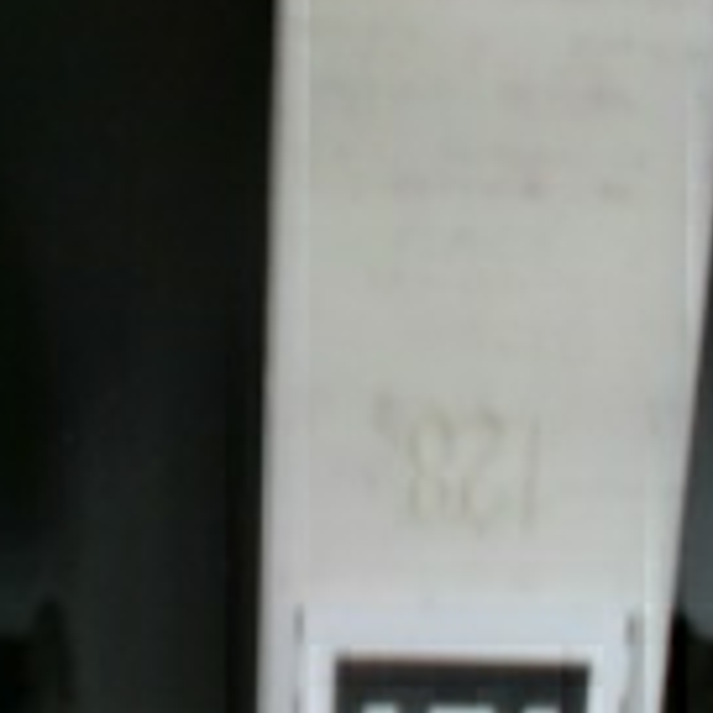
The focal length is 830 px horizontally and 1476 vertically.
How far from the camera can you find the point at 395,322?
0.070 m

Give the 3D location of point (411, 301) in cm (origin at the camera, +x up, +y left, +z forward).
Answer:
(0.3, -0.5, 6.9)

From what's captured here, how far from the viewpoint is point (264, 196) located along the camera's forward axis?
3.41 inches

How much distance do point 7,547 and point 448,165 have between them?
0.181 ft

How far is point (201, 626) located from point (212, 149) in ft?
0.103

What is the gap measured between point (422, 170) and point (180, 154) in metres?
0.029

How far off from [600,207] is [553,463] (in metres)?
0.013

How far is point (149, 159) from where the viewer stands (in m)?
0.085

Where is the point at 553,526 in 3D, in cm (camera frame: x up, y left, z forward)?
(-0.8, -1.7, 7.4)

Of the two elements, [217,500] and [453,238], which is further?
[217,500]

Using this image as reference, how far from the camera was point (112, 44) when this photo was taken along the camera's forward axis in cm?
8.2

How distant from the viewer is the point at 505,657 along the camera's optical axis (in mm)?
76

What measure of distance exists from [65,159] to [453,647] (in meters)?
0.047

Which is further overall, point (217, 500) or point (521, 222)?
point (217, 500)

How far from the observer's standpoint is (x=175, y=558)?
0.093 m

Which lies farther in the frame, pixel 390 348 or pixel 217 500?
pixel 217 500

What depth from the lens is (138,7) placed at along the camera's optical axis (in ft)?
0.268

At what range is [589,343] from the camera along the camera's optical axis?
0.071 meters

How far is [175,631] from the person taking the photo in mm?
95

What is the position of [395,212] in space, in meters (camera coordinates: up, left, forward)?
(0.007, -0.003, 0.068)
